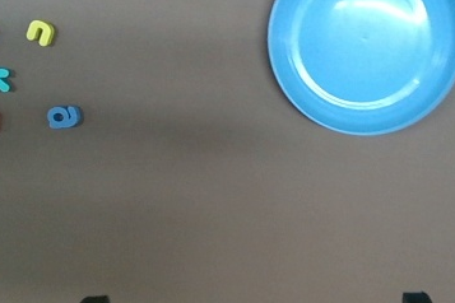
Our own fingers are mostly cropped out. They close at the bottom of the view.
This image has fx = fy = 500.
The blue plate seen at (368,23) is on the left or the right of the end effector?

right

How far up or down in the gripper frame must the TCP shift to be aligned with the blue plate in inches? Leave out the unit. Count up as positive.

4.7

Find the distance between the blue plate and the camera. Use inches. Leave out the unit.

20.1

